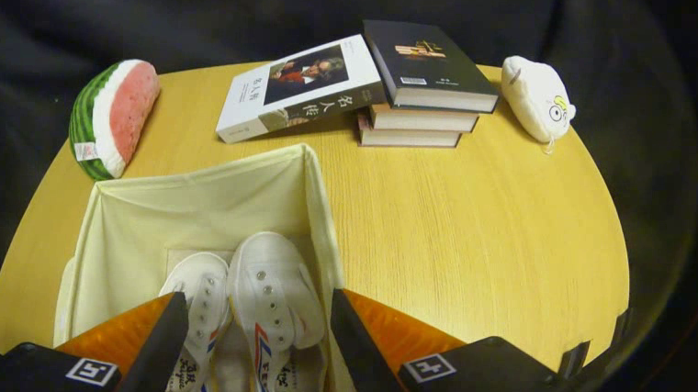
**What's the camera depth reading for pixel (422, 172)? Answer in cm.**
44.9 cm

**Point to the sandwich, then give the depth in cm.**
I can't spot any sandwich.

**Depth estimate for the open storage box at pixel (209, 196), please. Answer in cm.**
23.1 cm

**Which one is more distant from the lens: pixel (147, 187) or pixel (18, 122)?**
Pixel (18, 122)

